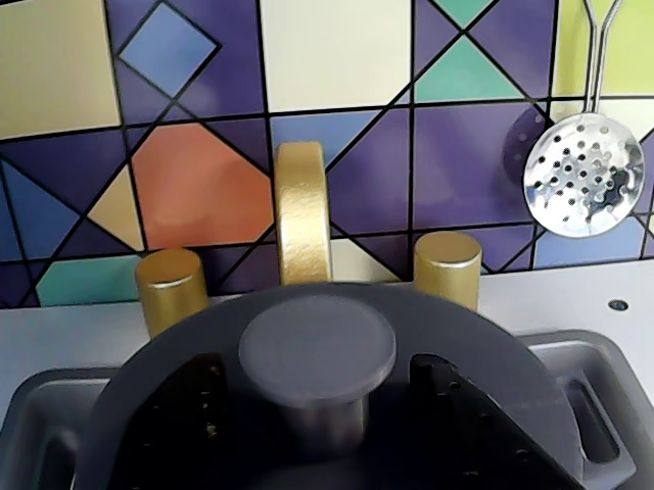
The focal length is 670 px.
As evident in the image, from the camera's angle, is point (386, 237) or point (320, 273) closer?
point (320, 273)

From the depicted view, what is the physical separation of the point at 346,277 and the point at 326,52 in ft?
0.322

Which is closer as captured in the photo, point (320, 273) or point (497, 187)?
point (320, 273)

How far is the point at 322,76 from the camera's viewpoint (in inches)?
9.69

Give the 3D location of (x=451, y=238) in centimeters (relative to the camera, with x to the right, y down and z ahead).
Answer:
(4.0, -0.1, 26.8)

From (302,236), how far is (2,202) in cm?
14.5

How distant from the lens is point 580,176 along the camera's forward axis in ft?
0.849

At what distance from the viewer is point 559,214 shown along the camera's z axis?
26.4 centimetres

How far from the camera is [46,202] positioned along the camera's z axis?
0.265 metres

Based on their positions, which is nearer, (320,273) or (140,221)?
(320,273)

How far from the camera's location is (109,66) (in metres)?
0.238

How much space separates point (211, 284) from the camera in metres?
0.290

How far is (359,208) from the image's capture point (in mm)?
277

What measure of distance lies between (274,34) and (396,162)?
70 millimetres

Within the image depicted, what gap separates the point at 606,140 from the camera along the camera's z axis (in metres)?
0.255

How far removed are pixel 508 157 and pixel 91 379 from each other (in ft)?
0.604

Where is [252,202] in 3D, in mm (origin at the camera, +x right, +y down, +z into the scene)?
(-40, -16, 272)

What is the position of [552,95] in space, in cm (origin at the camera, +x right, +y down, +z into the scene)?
(7.9, -5.7, 25.8)

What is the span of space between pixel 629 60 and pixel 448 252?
10.4cm

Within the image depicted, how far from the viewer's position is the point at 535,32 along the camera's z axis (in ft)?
0.803

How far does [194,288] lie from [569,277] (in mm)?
164
